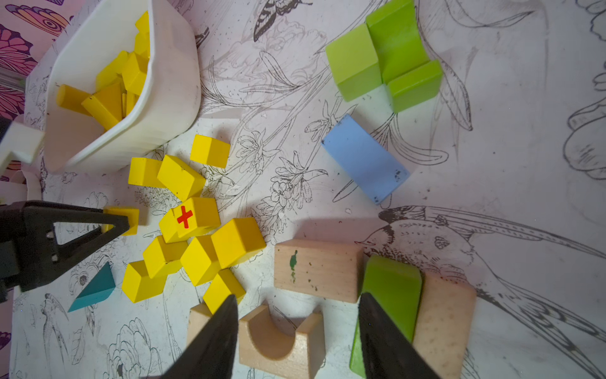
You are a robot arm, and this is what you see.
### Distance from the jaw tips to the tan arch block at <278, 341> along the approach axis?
37 millimeters.

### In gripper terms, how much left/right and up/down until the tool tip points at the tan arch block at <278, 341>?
16 millimeters to the left / 90 millimeters down.

